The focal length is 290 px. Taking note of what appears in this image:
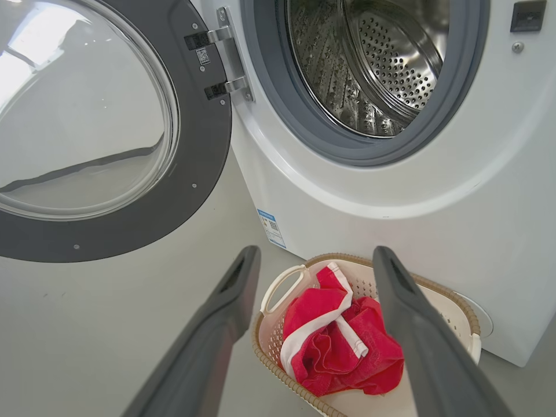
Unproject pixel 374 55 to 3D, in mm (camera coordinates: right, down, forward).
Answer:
(242, -383, 721)

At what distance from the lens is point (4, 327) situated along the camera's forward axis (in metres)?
0.858

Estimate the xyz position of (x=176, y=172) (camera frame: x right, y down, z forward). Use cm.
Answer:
(-17.6, -6.2, 52.1)

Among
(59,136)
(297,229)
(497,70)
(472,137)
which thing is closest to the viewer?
(497,70)

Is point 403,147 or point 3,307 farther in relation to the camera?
point 3,307

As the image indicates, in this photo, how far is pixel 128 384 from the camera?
0.592m

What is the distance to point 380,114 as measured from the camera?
72.3 centimetres

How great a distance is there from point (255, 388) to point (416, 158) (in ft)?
1.594

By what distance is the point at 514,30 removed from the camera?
0.746 ft

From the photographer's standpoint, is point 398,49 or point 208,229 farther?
point 208,229

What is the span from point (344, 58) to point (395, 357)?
27.54 inches

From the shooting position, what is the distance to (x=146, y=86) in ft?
1.511

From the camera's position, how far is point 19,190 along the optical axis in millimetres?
432

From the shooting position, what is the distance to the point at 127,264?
975 millimetres

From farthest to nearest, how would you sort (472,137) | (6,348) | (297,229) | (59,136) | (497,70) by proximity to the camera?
(6,348) > (297,229) > (59,136) > (472,137) > (497,70)

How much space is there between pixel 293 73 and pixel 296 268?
355 millimetres

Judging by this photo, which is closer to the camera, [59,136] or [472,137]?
[472,137]

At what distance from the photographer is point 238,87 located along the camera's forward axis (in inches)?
20.88

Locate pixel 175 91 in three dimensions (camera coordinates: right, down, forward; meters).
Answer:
(-0.160, -0.183, 0.478)

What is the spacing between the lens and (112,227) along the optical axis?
1.658 feet

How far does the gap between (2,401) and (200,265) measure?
1.729 ft

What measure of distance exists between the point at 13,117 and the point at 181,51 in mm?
242

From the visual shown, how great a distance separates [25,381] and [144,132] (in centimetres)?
67.6
